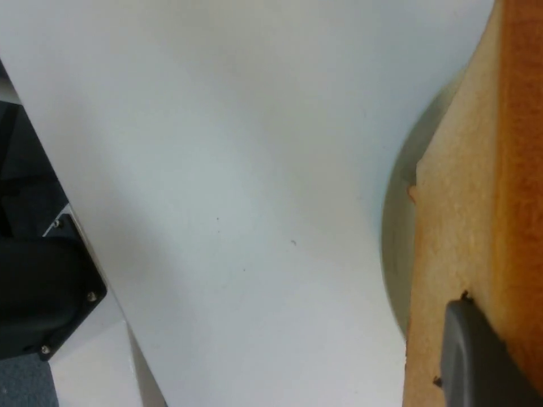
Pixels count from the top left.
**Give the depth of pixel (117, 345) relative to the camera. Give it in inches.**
15.3 in.

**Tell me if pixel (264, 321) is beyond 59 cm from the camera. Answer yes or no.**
No.

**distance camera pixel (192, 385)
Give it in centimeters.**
34.1 cm.

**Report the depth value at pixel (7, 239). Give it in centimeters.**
39.0 cm.

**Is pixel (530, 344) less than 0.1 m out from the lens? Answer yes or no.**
Yes.

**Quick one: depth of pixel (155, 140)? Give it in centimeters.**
38.0 cm.

